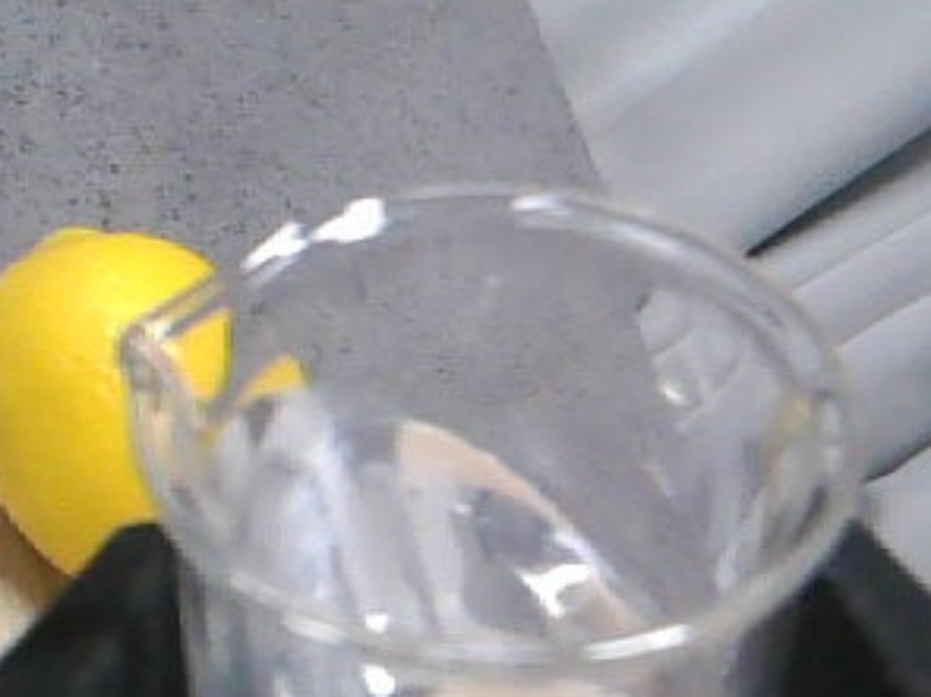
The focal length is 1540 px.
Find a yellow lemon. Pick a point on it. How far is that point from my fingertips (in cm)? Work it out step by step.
Where the fingertips would meet: pixel (510, 632), depth ≈ 11.7 cm
Yellow lemon: pixel (42, 380), depth ≈ 31.5 cm
Forward = object depth − fingertip depth = 31.5 − 11.7 = 19.8 cm
Right of the fingertips ≈ -9.4 cm
Down from the fingertips ≈ 0.2 cm
Straight-line distance = √(forward² + right² + down²) = √(19.8² + (-9.4)² + 0.2²) = 21.9 cm
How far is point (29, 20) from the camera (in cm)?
46.1
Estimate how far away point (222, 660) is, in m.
0.10
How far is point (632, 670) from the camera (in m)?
0.09
